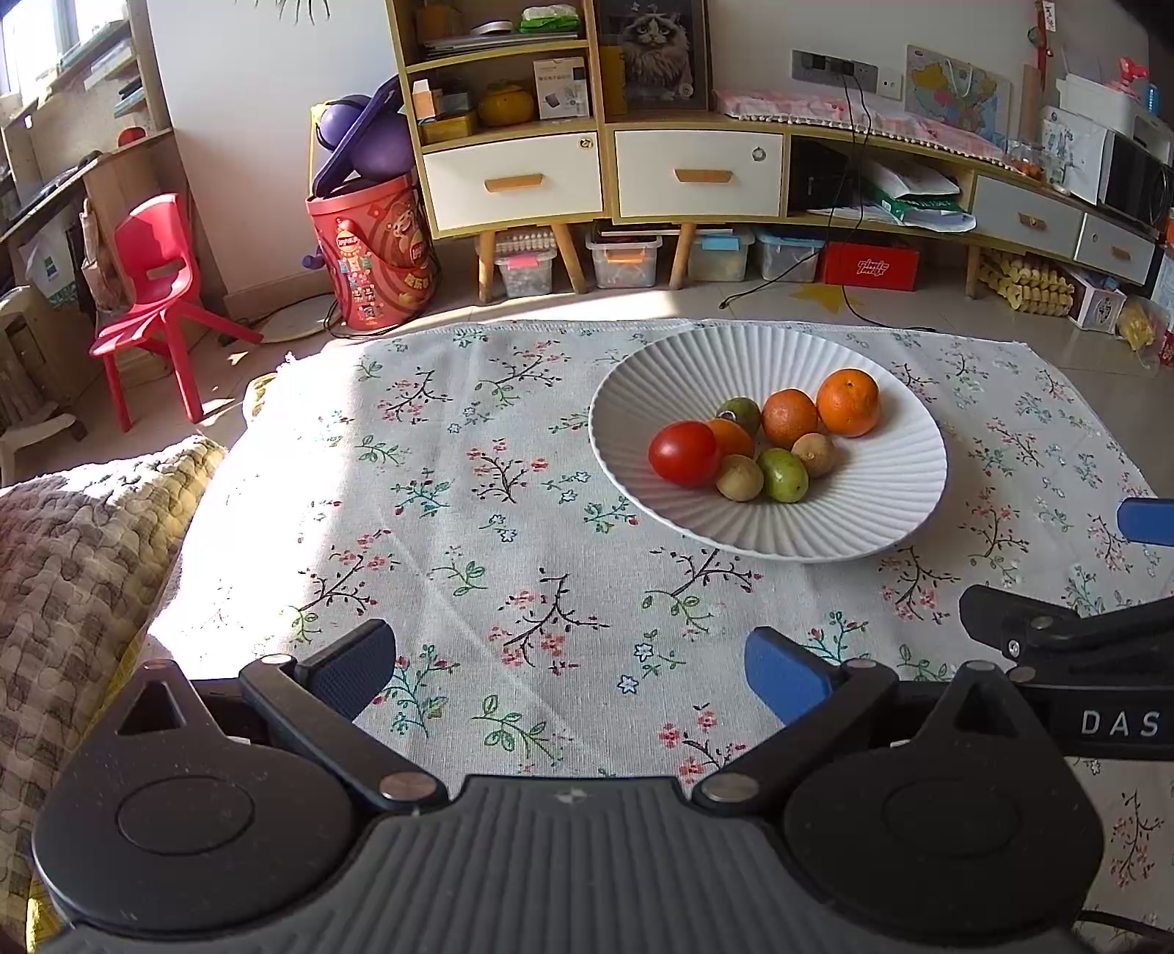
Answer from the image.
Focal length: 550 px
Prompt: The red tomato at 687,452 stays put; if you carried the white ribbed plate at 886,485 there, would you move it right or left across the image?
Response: Left

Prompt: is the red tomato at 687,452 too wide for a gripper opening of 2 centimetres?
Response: Yes

